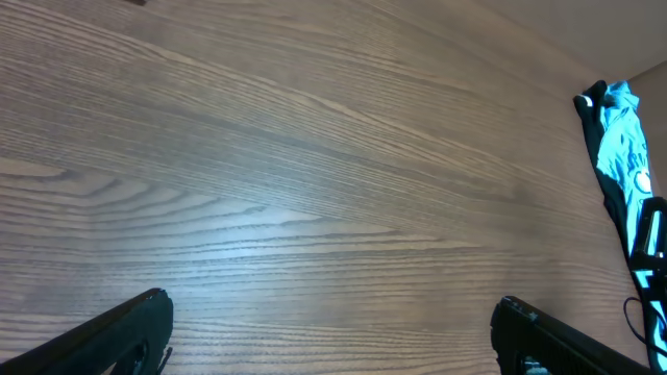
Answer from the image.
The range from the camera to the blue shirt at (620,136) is 76.6 cm.
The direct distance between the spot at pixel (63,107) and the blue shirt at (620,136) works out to 101.6 cm.
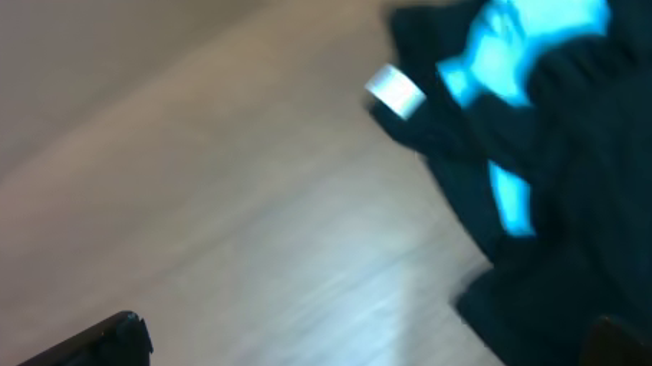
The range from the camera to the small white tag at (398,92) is 33.8 cm.
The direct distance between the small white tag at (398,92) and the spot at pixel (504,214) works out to 11.5 cm.
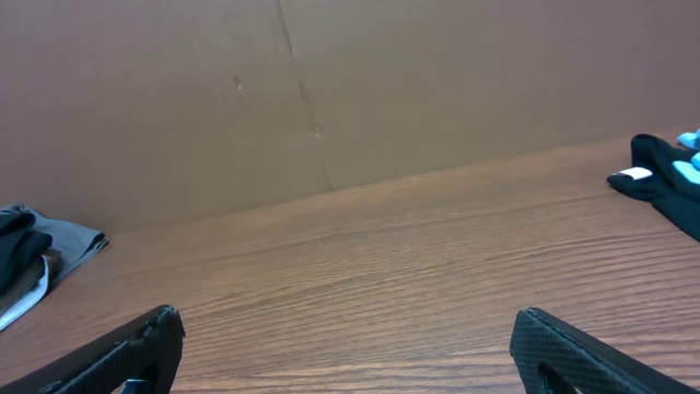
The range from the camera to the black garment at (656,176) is 42.2 cm.
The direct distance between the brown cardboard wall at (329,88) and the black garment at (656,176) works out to 45.3 cm.
